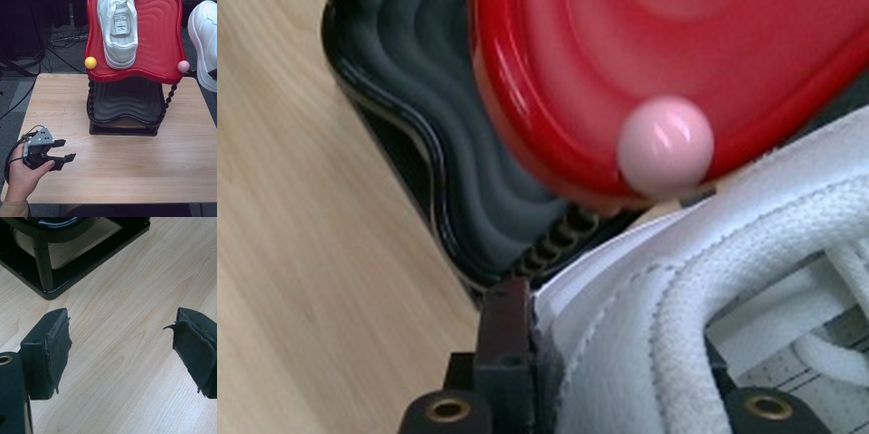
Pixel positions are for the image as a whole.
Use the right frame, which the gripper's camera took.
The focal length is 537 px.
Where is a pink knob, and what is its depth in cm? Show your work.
Location: (665, 141)
Endpoints: (649, 196), (681, 98)
Size in pixels = √((681 − 649)² + (196 − 98)²) = 103 px
Physical size ≈ 3.2 cm
Distance from the camera = focal length × physical size / size in pixels = 537 × 3.2 / 103 = 16.7 cm
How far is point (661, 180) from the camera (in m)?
0.173
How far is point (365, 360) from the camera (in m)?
0.463
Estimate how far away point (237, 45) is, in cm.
48.7
